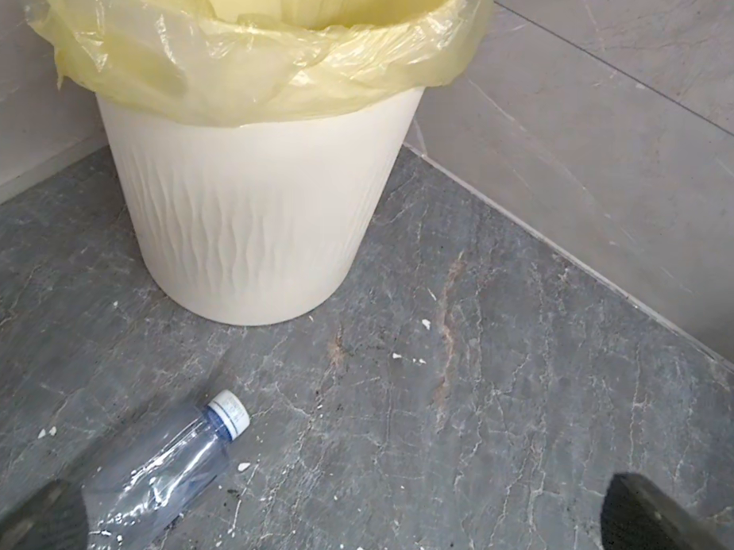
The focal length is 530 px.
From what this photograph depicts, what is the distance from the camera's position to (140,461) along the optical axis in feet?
1.196

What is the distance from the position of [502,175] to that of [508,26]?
0.179 metres

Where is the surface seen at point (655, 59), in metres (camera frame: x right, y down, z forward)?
(0.275, -0.194, 0.499)

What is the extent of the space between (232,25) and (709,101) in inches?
18.22

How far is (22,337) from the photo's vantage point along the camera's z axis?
1.449 ft

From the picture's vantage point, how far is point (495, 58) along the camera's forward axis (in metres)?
0.590

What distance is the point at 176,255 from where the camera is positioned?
414 mm

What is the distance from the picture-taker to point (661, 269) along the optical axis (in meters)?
0.628

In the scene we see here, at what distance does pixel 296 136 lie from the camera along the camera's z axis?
0.298 m

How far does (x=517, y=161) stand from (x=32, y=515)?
2.101 ft

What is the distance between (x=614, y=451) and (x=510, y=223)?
245mm

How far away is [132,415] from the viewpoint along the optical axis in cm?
42.9

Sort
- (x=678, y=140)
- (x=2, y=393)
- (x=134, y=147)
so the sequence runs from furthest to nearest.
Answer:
(x=678, y=140) > (x=2, y=393) > (x=134, y=147)

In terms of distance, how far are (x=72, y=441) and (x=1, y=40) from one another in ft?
1.076

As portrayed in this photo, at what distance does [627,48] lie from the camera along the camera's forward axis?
50.6cm

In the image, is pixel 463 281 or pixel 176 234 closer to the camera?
pixel 176 234

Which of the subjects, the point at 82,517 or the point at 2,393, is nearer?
the point at 82,517

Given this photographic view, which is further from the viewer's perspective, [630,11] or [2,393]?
[630,11]

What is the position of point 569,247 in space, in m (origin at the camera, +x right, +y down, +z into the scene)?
(0.255, -0.038, 0.682)

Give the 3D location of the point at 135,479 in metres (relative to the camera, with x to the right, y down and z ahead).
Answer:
(-0.152, 0.122, 0.359)

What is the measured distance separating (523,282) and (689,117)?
219 millimetres

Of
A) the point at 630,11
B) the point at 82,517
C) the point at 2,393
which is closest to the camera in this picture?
the point at 82,517

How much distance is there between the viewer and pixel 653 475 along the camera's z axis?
502 millimetres
